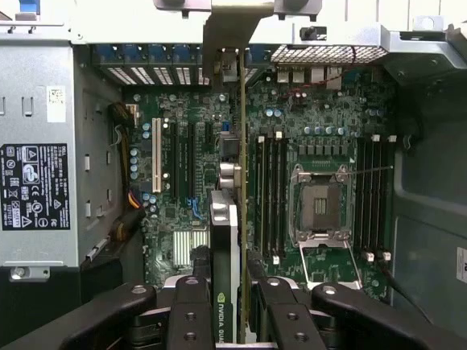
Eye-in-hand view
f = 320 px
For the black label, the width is 5 cm.
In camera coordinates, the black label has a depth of 23 cm.
